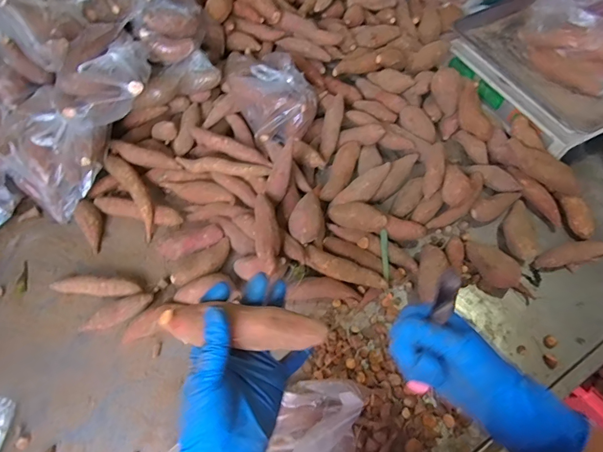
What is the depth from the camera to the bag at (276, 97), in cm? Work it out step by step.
Edges: (229, 92), (315, 93)
Actual span parallel to the image plane ≈ 15.4 cm
Span in the image = √((315 − 229)² + (93 − 92)²) = 86 px
Focal length ≈ 390 px
Distance from the camera = focal length × actual span ÷ span in the image = 390 × 15.4 ÷ 86 = 69.8 cm
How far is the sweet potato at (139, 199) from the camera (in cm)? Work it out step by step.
Edges: (107, 155), (153, 235)
Actual span parallel to the image plane ≈ 15.3 cm
Span in the image = √((153 − 107)² + (235 − 155)²) = 92 px
Distance from the camera = focal length × actual span ÷ span in the image = 390 × 15.3 ÷ 92 = 64.9 cm
